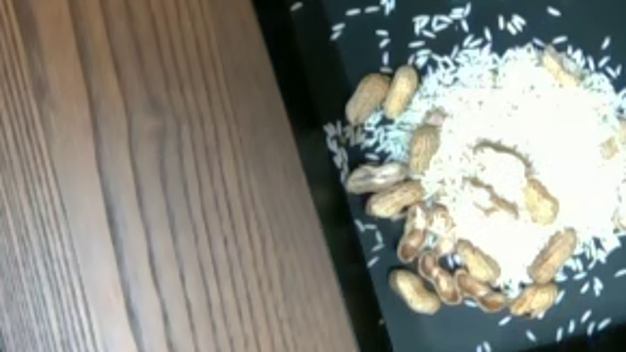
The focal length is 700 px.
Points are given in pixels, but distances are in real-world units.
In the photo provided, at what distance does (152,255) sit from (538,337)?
7.35 inches

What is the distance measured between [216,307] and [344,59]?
5.25 inches

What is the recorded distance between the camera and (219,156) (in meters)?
0.337

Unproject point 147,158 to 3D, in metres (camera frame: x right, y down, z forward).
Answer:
(-0.079, -0.009, 0.341)

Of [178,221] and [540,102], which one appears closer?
[540,102]

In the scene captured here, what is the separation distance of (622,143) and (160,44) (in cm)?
21.8

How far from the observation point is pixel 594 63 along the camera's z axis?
1.010ft

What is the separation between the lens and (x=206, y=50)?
1.092 feet

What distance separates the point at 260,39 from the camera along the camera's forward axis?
0.329m

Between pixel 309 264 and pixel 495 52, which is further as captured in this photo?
pixel 309 264

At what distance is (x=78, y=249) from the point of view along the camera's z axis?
349 millimetres

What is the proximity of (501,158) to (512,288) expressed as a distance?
0.061 meters

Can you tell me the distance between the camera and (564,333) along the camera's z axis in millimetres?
323

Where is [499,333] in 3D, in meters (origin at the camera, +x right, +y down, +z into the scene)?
(0.087, 0.073, 0.326)

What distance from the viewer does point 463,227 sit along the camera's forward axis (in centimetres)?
31.5

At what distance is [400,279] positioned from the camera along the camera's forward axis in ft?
1.062

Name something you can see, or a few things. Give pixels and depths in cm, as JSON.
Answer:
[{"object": "food scraps", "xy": [506, 186], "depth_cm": 30.6}]
